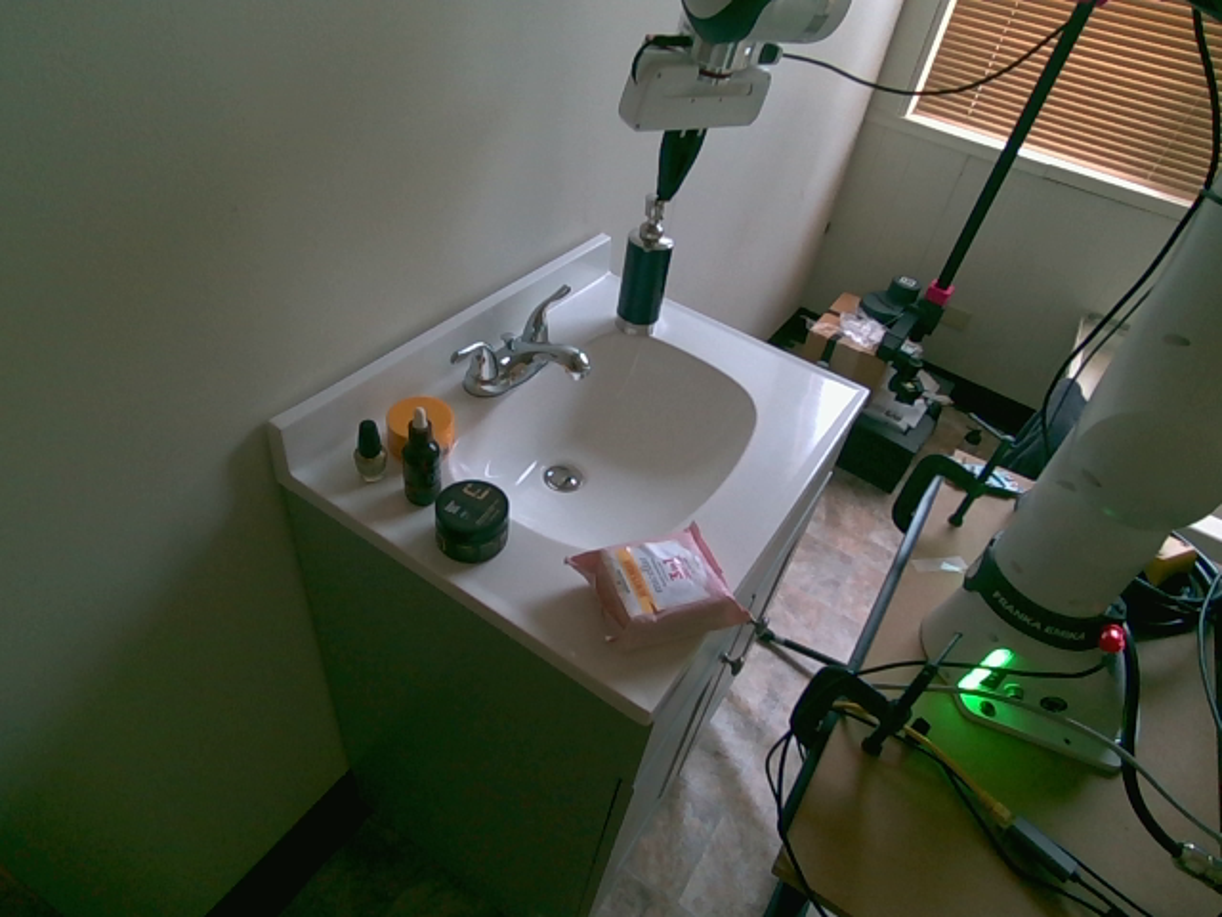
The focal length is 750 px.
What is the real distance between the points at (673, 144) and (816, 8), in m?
0.233
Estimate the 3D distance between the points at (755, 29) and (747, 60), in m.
0.150
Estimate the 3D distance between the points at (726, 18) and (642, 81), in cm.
15.4
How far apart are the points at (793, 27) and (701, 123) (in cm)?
18.9
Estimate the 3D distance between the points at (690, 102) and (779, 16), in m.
0.179
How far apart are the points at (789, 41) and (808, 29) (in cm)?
2.1
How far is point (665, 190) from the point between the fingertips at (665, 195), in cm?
1.7
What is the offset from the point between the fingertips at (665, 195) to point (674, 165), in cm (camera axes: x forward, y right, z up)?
-4.4, 0.9, 2.2
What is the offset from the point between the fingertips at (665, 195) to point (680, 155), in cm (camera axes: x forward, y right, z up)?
-5.0, 1.5, 3.2
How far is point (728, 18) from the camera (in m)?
0.675
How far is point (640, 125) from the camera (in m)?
0.843
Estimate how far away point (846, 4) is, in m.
0.730
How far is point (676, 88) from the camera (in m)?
0.840
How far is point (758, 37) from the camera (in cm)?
71.3
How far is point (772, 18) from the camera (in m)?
0.691
